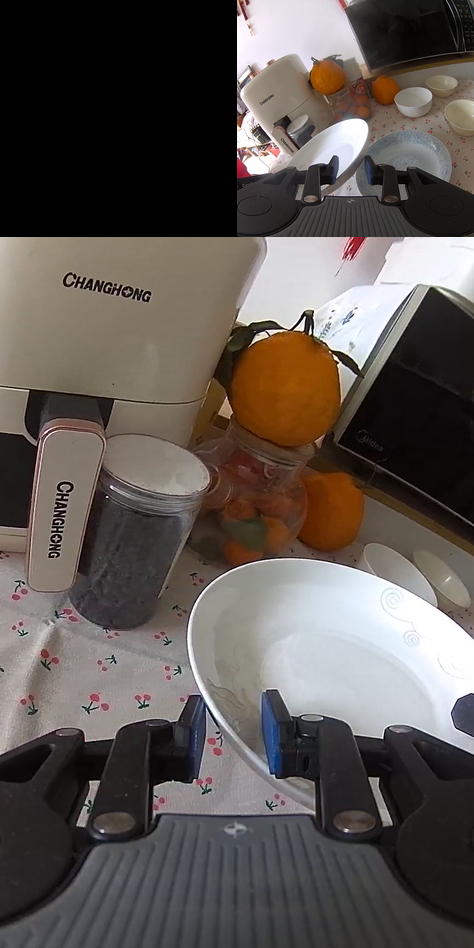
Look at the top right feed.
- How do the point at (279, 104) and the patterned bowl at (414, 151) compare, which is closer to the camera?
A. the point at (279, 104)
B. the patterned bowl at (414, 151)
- B.
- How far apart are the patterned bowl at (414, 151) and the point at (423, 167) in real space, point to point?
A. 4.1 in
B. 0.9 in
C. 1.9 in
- C.
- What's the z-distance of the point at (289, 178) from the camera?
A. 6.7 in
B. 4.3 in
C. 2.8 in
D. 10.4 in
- C.
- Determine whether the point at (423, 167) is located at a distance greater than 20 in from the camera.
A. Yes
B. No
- B.
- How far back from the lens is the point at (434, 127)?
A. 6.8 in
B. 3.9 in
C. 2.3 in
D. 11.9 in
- D.
